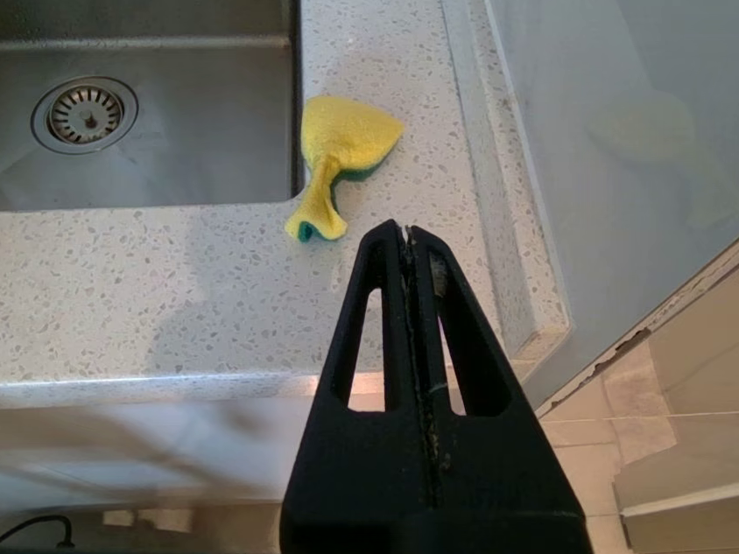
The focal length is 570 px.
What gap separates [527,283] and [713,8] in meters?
0.116

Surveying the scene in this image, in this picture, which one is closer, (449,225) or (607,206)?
(607,206)

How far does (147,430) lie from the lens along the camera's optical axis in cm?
31.2

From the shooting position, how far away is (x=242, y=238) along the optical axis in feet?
0.908

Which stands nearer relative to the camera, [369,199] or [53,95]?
[369,199]

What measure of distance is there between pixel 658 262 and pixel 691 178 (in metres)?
0.028

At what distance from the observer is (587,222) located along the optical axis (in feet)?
0.701

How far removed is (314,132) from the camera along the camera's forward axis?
0.296 metres

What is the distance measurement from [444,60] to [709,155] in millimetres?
221

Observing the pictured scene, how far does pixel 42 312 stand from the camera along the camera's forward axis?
9.86 inches

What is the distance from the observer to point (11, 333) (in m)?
0.246

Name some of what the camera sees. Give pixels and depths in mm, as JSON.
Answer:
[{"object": "sponge", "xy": [341, 146], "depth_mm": 289}]

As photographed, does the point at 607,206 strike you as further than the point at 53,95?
No

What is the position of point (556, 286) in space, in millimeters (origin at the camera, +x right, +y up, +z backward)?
(76, -4, -232)

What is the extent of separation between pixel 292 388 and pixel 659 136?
17.8cm

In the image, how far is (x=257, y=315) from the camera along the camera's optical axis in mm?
260

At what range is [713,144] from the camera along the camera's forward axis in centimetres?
15.3

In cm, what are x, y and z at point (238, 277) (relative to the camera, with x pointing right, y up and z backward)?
(-6.3, 0.0, -26.7)
